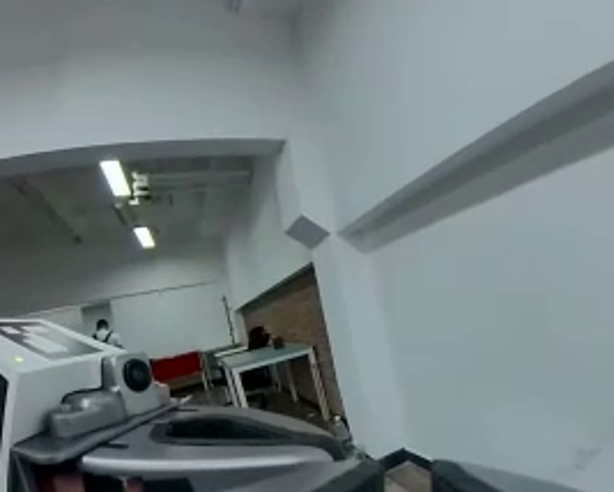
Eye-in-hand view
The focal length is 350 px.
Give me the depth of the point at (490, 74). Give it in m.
0.943 meters
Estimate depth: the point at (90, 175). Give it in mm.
4470 millimeters
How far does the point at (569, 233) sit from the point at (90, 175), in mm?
5187 millimeters
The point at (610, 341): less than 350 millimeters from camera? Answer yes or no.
no
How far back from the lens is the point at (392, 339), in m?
1.925 meters
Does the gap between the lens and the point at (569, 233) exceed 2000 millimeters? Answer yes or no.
no
